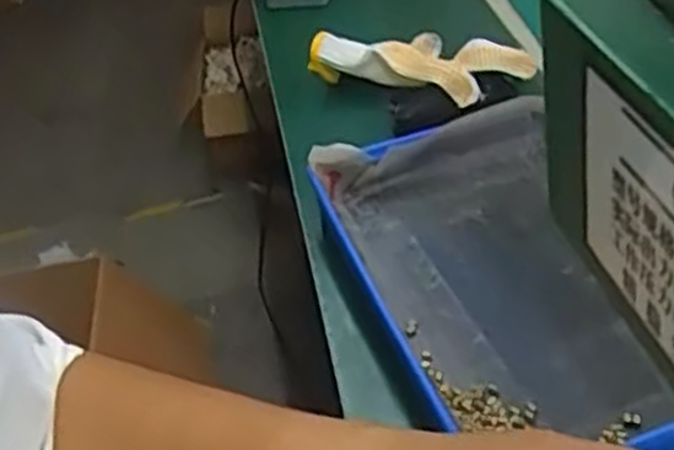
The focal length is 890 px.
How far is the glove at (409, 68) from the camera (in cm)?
80.2
